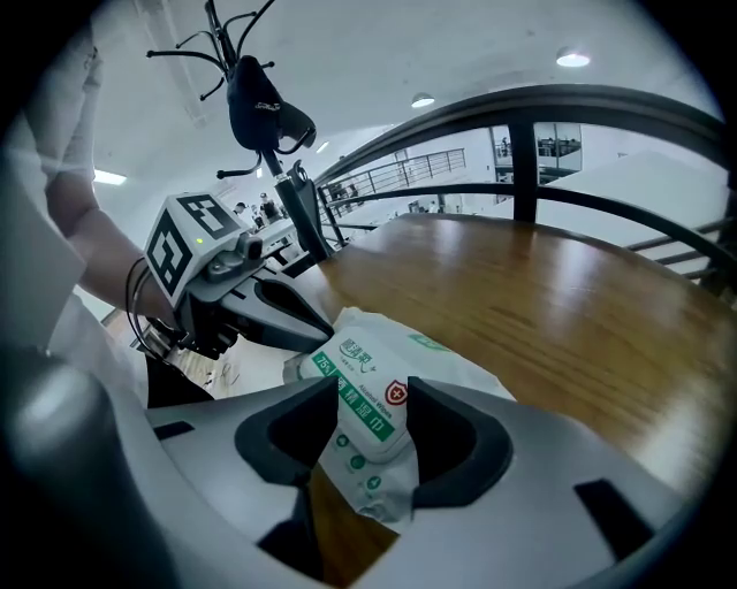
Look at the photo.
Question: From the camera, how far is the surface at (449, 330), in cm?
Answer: About 17.7 cm from the camera.

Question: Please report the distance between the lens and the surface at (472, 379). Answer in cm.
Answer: The depth is 10.3 cm.

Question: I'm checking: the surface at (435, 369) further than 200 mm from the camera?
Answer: no

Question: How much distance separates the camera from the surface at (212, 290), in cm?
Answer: It's 11.3 cm away.

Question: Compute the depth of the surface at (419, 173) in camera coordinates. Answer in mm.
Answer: The surface at (419, 173) sits about 4512 mm away.

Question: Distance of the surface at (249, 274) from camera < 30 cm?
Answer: yes

